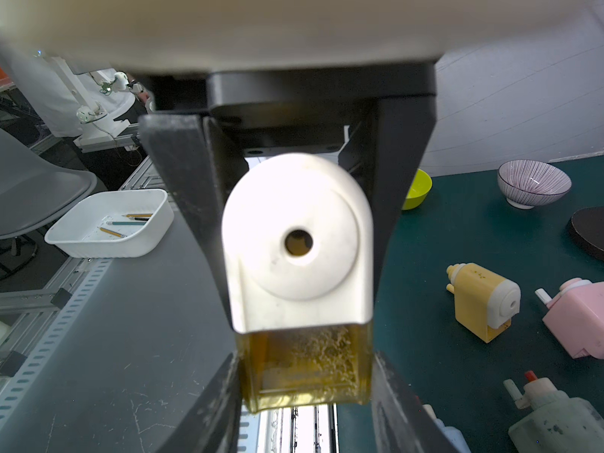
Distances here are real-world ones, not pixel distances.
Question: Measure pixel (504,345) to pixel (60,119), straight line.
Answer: ~1499 millimeters

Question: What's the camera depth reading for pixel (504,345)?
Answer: ~354 millimeters

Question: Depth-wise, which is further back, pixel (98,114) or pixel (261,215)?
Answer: pixel (98,114)

